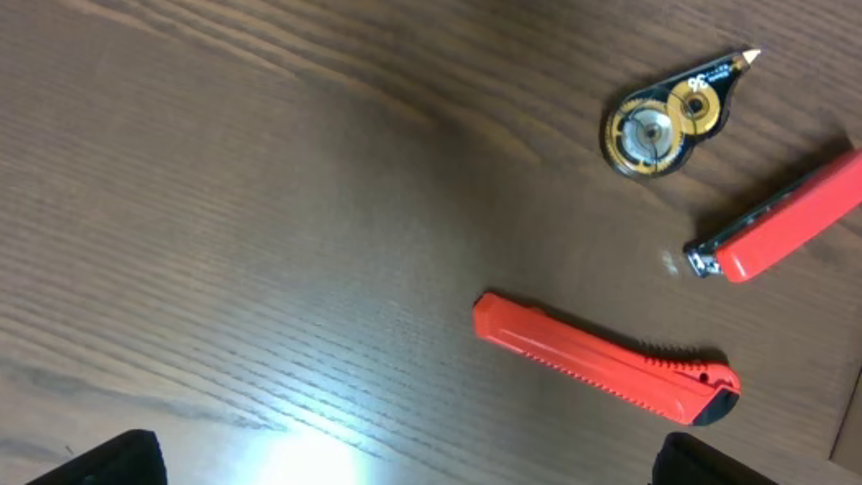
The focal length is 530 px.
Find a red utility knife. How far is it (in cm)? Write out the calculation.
Position in the image: (689, 392)
Endpoints: (474, 324), (734, 403)
Size in pixels = sqrt((734 - 474)^2 + (403 - 324)^2) = 272 px
Physical size ≈ 14.6 cm
Distance = focal length * physical size / size in pixels = 530 * 14.6 / 272 = 28.4 cm
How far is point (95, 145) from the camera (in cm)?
28.3
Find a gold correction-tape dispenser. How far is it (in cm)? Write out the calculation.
Position in the image: (671, 115)
Endpoints: (671, 77), (698, 142)
Size in pixels = sqrt((698 - 671)^2 + (142 - 77)^2) = 70 px
Physical size ≈ 3.7 cm
Distance = focal length * physical size / size in pixels = 530 * 3.7 / 70 = 28.0 cm
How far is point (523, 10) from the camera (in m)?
0.288
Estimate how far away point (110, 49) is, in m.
0.282
